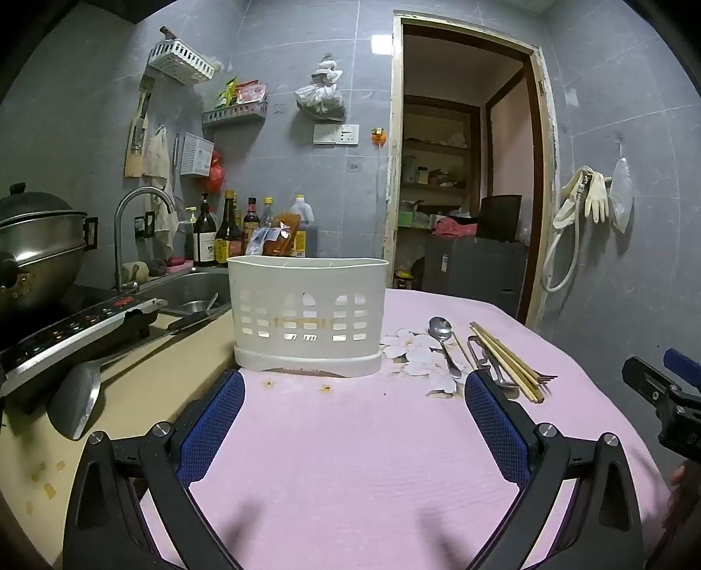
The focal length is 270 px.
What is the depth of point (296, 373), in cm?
30.1
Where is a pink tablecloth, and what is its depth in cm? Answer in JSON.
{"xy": [350, 461], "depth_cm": 17.7}
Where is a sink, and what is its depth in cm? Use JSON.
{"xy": [192, 289], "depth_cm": 77.2}
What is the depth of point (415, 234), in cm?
221.1
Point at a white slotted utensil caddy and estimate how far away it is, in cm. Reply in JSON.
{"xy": [307, 314], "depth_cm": 28.0}
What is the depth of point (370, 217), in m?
0.98
